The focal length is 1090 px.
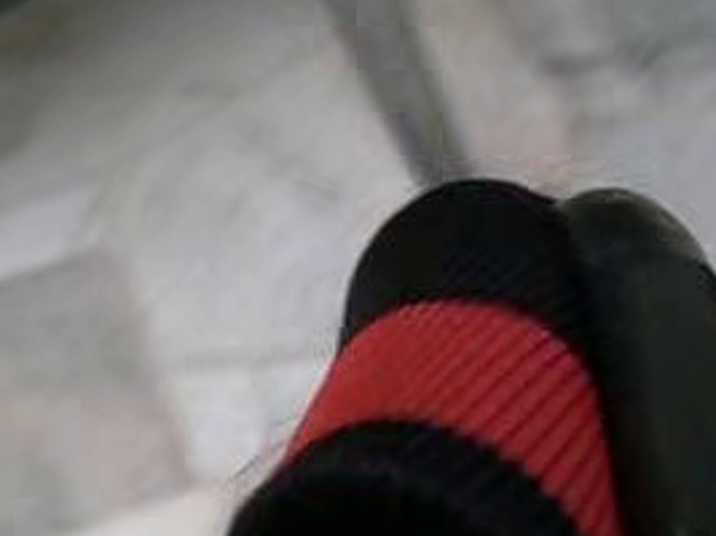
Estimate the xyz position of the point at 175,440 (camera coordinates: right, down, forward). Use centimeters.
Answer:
(-14.5, 14.0, 88.9)

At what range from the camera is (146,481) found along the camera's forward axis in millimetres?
883

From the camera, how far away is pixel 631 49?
2.946ft

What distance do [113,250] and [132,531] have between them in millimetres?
258

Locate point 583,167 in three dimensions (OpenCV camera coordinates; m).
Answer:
(0.183, -0.081, 0.867)

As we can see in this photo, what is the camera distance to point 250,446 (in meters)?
0.86

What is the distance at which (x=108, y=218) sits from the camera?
39.79 inches

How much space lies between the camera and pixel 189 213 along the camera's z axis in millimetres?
981

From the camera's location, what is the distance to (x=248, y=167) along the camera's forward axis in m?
0.98

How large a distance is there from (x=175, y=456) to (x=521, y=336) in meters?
0.84

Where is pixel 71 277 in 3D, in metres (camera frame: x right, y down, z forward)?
(-0.255, 0.008, 0.994)

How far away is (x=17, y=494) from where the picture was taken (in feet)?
3.00

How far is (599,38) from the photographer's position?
2.995 feet

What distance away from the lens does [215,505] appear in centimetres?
85.4
